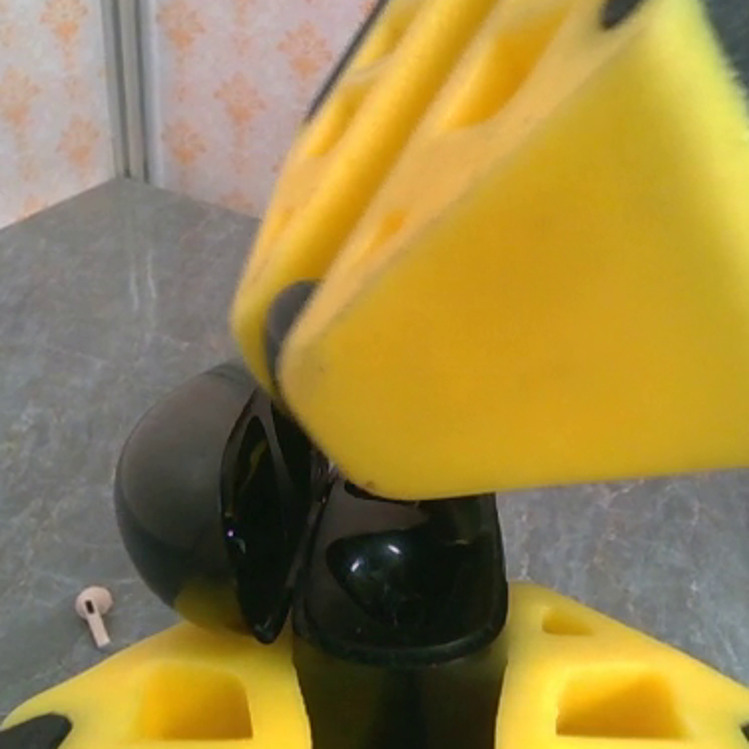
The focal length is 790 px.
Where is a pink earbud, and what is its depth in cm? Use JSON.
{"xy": [92, 612], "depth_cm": 38.3}
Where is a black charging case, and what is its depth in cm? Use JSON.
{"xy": [399, 700], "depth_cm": 6.8}
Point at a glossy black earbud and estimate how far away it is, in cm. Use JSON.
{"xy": [399, 564], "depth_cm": 7.4}
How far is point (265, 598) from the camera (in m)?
0.070
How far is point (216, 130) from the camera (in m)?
0.820
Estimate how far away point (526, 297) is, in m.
0.052
